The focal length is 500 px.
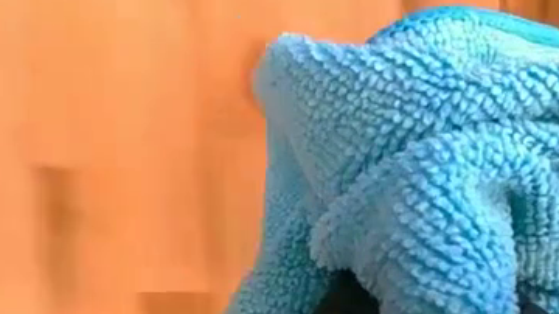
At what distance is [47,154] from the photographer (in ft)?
0.875

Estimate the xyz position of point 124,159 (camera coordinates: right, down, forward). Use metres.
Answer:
(-0.071, 0.001, 0.256)

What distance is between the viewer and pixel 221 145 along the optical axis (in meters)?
0.244

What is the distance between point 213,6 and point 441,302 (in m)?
0.205

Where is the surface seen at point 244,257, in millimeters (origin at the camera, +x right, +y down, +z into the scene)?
(-15, 47, 244)

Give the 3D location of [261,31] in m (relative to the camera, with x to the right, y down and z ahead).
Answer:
(-0.007, -0.057, 0.236)

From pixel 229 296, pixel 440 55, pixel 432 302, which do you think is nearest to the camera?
pixel 432 302

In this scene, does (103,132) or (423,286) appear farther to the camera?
(103,132)

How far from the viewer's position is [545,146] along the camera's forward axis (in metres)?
0.078

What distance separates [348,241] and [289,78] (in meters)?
0.034

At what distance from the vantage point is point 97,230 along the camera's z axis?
0.861 ft

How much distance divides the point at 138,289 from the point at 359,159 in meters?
0.202

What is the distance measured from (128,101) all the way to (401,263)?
0.209 metres

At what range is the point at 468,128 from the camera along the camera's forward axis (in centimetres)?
7.9

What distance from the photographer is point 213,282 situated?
0.248 metres

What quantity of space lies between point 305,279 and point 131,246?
183 millimetres

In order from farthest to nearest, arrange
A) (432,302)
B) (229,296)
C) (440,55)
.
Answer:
1. (229,296)
2. (440,55)
3. (432,302)

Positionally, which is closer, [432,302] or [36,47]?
[432,302]

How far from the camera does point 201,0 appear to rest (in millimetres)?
243

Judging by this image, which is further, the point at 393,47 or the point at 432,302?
the point at 393,47

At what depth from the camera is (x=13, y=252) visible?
274 millimetres

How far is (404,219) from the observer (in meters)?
0.071
